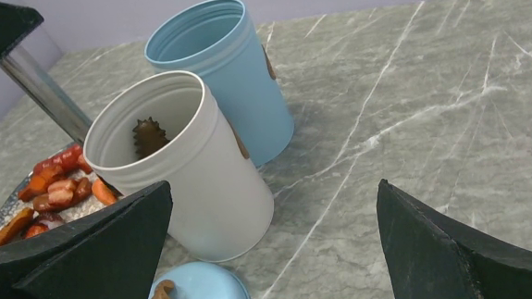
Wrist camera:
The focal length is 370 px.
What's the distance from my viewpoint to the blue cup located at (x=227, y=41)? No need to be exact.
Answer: 32 cm
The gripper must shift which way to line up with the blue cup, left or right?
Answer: left
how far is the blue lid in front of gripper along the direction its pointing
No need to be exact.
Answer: 2 cm
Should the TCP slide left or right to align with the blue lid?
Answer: left
